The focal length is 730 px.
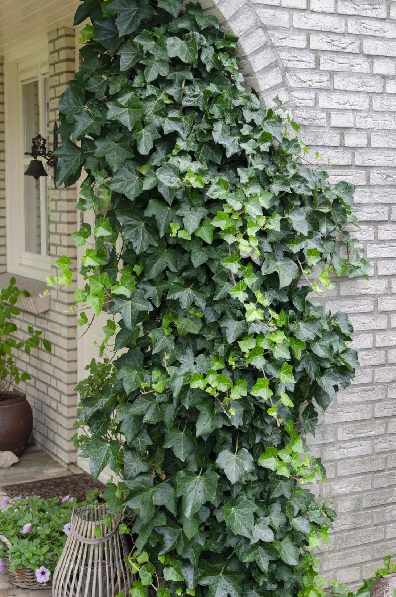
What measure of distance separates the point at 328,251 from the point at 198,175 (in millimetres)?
647

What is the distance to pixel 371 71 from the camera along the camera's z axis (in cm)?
319

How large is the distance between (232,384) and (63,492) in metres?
2.13

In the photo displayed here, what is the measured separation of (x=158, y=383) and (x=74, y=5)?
2731mm

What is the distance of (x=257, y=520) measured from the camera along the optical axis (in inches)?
113

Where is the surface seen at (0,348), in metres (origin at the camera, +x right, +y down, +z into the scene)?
(-1.41, 0.36, 5.17)

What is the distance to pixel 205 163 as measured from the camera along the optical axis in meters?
2.75

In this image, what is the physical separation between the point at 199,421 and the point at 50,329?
274cm

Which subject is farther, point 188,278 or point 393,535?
point 393,535

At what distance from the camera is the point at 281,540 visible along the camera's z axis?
9.56ft

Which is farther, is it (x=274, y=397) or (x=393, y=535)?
(x=393, y=535)

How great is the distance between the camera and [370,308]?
3.27m

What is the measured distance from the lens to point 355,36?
123 inches

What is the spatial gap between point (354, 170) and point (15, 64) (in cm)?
395

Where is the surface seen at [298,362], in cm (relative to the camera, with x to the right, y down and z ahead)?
(40, 25, 291)

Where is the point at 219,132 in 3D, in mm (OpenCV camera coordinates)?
(82, -622, 2717)

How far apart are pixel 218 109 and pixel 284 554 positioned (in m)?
1.75

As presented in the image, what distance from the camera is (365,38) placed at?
3.15m

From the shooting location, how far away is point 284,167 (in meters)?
2.87

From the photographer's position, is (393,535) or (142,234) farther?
(393,535)

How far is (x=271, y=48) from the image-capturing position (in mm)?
2903
